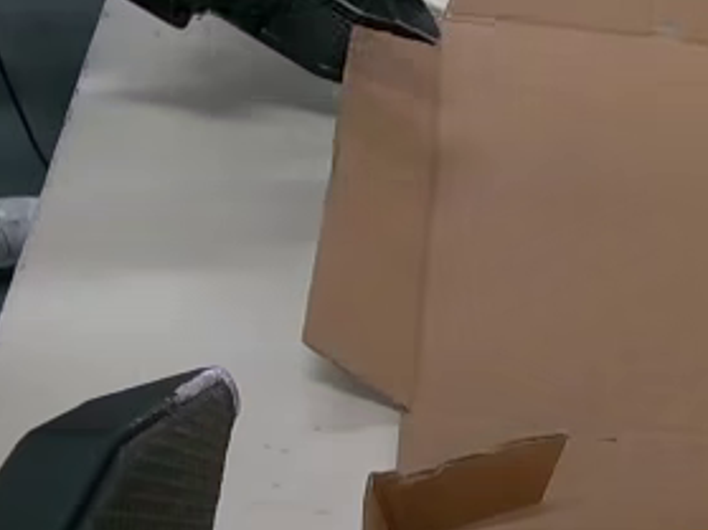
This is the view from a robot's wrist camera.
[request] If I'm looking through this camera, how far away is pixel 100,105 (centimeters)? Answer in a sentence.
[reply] In this image, the depth of pixel 100,105 is roughly 37.1cm.
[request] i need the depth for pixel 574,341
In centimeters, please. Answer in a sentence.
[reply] The distance between the lens and pixel 574,341 is 31.0cm.
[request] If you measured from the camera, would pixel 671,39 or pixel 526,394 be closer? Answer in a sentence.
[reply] Of pixel 671,39 and pixel 526,394, the shallower in depth is pixel 526,394.
